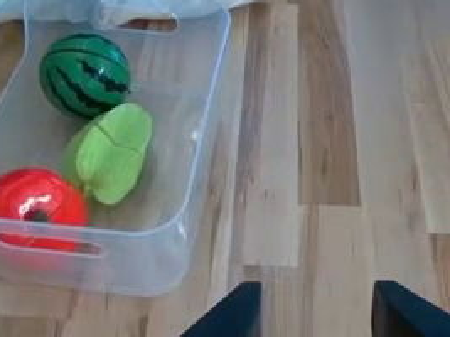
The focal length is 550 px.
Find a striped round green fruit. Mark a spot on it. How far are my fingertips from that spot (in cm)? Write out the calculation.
Where the fingertips would meet: pixel (325, 306), depth ≈ 10.9 cm
Striped round green fruit: pixel (85, 74), depth ≈ 36.1 cm
Forward = object depth − fingertip depth = 36.1 − 10.9 = 25.2 cm
Right of the fingertips ≈ -13.4 cm
Down from the fingertips ≈ -11.0 cm
Distance = √(forward² + right² + down²) = √(25.2² + (-13.4)² + (-11.0)²) = 30.6 cm
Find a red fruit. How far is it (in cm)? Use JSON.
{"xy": [29, 194], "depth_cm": 30.0}
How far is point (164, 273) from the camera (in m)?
0.317
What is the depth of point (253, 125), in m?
0.414
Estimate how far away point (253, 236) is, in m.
0.357
